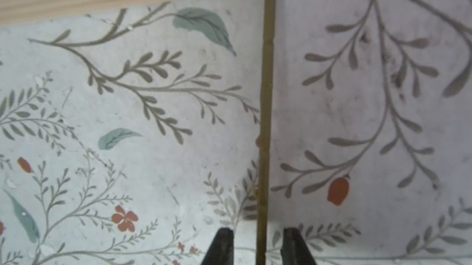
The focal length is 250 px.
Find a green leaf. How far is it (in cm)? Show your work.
Pixel: (23, 216)
Edges: (13, 197), (37, 239)
Span in pixels = sqrt((37 - 13)**2 + (239 - 197)**2) = 48 px
Real span ~ 2.6 cm
Distance = focal length * real span / span in pixels = 250 * 2.6 / 48 = 13.5 cm
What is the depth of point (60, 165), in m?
0.127
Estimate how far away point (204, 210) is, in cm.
11.1
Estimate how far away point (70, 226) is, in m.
0.133
